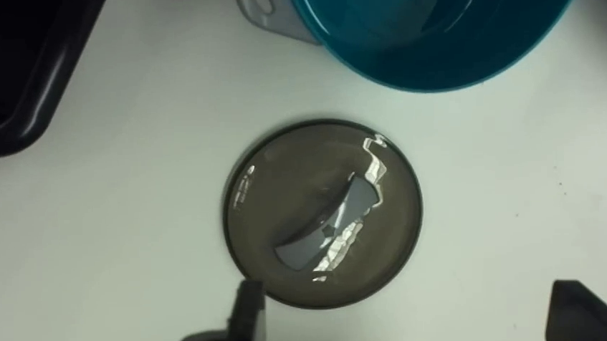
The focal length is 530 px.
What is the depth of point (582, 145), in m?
0.30
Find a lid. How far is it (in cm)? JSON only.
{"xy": [324, 194], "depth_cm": 29.3}
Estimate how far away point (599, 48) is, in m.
0.28
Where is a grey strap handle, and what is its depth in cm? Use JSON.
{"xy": [282, 22], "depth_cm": 18.4}
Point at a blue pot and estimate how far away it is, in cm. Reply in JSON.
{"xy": [429, 29], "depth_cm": 26.4}
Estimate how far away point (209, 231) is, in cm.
29.6
